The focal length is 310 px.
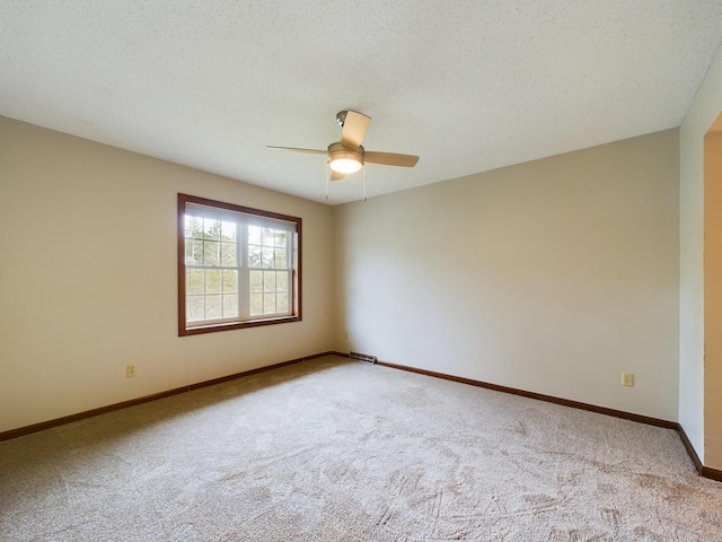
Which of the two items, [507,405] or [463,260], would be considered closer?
[507,405]

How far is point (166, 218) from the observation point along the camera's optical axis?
3.30 metres

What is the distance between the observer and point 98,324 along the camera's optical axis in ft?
9.34

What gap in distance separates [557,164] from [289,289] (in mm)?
3707

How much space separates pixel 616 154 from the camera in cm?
283

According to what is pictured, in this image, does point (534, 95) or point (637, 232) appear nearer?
point (534, 95)

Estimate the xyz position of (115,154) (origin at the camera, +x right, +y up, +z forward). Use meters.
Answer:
(-2.33, 1.11, 2.96)

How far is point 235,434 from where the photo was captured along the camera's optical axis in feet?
8.18

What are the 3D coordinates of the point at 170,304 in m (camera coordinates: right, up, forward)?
(-2.04, -0.36, 3.34)

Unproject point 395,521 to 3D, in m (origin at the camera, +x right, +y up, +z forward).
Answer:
(0.18, -1.28, 1.60)

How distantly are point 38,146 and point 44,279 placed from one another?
3.58 feet

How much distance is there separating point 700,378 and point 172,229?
4590 millimetres

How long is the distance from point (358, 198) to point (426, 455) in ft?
11.7

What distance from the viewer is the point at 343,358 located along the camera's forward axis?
4.88 meters

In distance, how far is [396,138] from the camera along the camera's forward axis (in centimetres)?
276

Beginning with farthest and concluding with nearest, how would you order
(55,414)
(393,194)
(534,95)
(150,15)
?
(393,194) → (55,414) → (534,95) → (150,15)

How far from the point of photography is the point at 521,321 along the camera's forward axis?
334cm

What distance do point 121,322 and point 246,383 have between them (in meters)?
1.45

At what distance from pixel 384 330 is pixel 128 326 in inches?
119

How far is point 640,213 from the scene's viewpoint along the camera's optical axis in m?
2.72

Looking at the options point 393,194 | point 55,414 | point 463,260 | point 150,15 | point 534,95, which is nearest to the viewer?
point 150,15

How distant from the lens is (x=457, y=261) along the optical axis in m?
3.82

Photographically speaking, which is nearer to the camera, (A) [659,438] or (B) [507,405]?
(A) [659,438]
